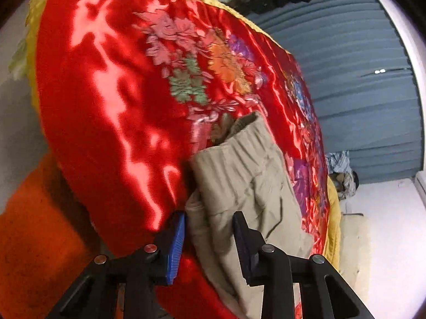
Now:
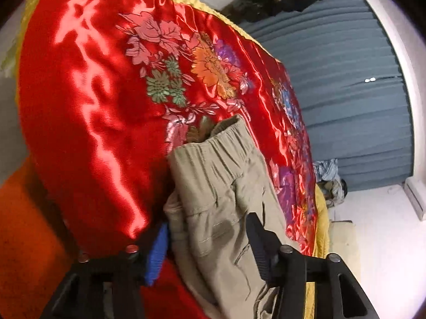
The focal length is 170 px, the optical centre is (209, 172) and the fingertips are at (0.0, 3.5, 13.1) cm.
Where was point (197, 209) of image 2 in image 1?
[219, 209]
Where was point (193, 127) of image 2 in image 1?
[216, 125]
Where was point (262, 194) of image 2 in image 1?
[280, 189]
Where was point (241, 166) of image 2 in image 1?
[260, 164]
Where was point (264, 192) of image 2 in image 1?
[282, 187]
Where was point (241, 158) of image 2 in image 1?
[260, 155]
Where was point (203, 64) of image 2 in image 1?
[220, 60]
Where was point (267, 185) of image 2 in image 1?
[284, 180]
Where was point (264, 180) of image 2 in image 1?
[282, 175]
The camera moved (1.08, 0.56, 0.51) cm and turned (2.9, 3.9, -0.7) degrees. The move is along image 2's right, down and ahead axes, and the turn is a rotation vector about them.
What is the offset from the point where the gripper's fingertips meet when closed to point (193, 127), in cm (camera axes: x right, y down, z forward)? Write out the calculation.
Same point in image 1: (216, 125)
Lens distortion: small
Without the rotation = (216, 125) rotated by (-2.9, -3.9, 0.7) degrees = (205, 134)
Parallax in x = 205 - 193 = 12 px
Pixels from centre = 205 - 209 = -4 px
Depth = (focal length * move right - pixels from centre * move ahead) / parallax = (170 * 1.08 - (-4) * 0.51) / 12 = (183.6 - (-2.04)) / 12 = 185.64 / 12 = 15.5 cm
Right of the camera ~ -1.5 cm
Down from the camera ~ -4.3 cm
From the fingertips = (right, down, depth) - fingertips = (-1.5, -4.3, 15.5) - (0.0, 3.5, 13.1) = (-1.5, -7.8, 2.4) cm
Is that point where the fingertips would close? no
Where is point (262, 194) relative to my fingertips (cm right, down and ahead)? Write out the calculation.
Same point in image 1: (280, 189)
Lens distortion: small
Without the rotation = (280, 189) rotated by (-2.9, -3.9, 0.7) degrees = (267, 198)
Parallax in x = 267 - 262 = 5 px, too small to triangulate
Estimated depth ~ 18.3 cm
Right of the camera ~ 5.9 cm
Down from the camera ~ 2.4 cm
From the fingertips = (right, down, depth) - fingertips = (5.9, 2.4, 18.3) - (0.0, 3.5, 13.1) = (5.9, -1.1, 5.2) cm
Is that point where the fingertips would close? no
